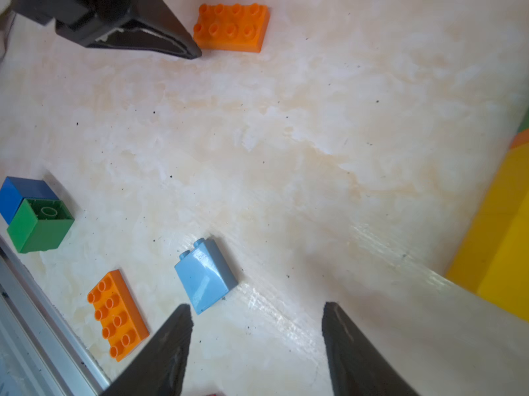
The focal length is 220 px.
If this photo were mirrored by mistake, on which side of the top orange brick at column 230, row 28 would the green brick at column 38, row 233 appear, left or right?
right

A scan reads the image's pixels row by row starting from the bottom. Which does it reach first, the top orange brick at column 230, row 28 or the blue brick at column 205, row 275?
the blue brick

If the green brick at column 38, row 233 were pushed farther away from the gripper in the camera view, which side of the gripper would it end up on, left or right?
left

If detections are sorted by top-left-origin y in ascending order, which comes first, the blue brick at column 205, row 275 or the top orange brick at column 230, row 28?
the top orange brick

